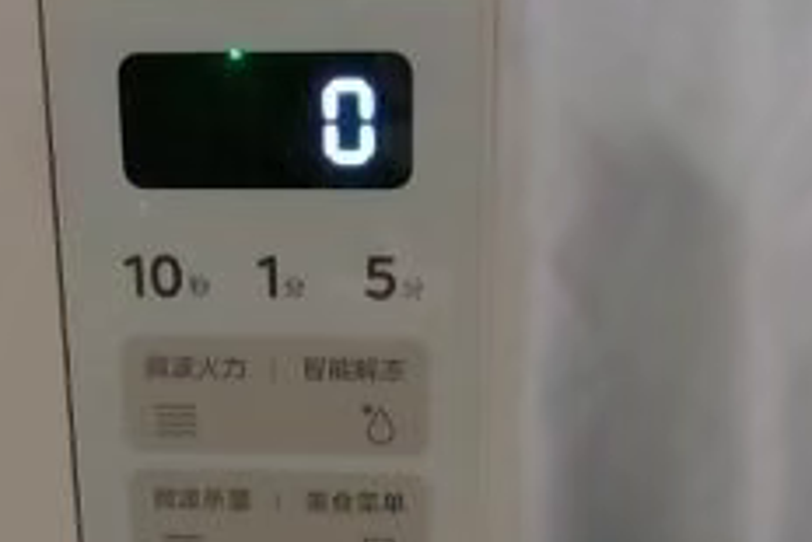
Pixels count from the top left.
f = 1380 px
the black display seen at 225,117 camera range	24.7 cm
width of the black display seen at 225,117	2.3 cm
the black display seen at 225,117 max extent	5.2 cm
